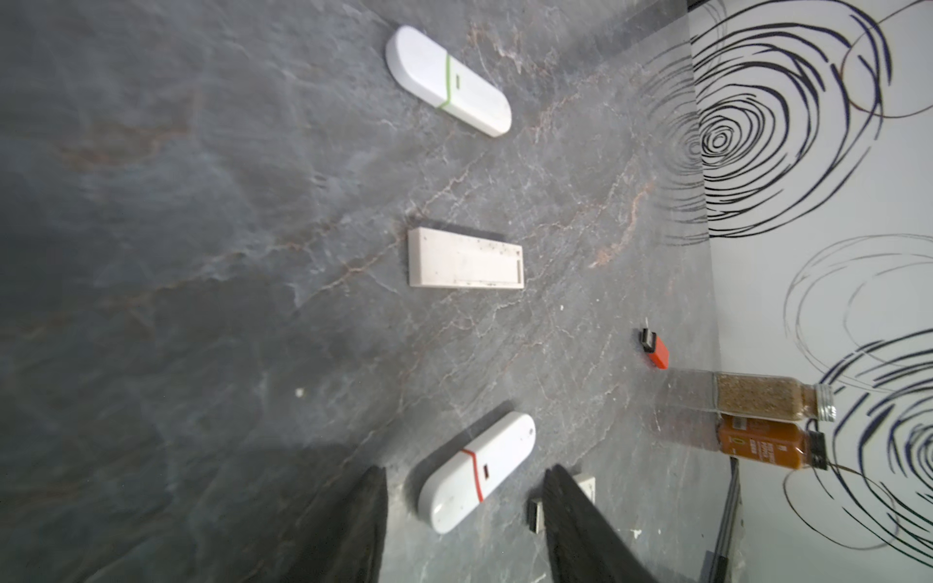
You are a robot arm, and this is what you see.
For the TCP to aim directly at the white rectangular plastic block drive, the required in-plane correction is 0.000 meters right and 0.046 meters up.
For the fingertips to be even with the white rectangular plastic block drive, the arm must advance 0.048 meters.
